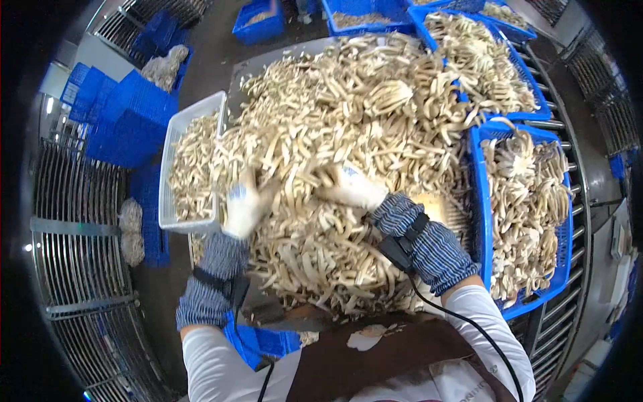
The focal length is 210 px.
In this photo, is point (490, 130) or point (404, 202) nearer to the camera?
point (404, 202)

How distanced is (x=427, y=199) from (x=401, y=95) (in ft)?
1.06

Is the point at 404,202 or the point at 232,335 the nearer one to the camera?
the point at 404,202

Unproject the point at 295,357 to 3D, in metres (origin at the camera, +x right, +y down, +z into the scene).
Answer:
(-0.061, 0.259, 0.262)

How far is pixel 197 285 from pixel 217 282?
4.2 centimetres

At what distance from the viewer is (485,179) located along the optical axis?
16.54 inches

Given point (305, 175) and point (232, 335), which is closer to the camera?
point (305, 175)

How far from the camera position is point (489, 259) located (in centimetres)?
38.7

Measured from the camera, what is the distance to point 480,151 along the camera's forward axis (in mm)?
427

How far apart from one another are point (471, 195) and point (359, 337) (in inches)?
21.27

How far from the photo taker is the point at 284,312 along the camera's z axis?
1.998 ft

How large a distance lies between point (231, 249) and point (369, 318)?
1.553ft

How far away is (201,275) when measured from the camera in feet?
1.02

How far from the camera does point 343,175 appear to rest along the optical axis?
402 mm

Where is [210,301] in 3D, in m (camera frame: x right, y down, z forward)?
(-0.226, 0.186, 0.295)

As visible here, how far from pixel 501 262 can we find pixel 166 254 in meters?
2.59

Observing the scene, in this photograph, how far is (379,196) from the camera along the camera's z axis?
38.6 centimetres

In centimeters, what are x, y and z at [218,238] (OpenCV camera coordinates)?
(-21.4, 7.1, 33.8)

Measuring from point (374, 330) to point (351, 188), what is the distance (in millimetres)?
303

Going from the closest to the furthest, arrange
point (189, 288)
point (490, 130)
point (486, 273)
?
point (189, 288)
point (486, 273)
point (490, 130)

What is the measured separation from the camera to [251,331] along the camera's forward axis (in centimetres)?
100.4

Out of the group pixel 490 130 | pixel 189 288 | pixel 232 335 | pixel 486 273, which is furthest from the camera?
pixel 232 335

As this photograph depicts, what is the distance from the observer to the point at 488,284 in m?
0.38
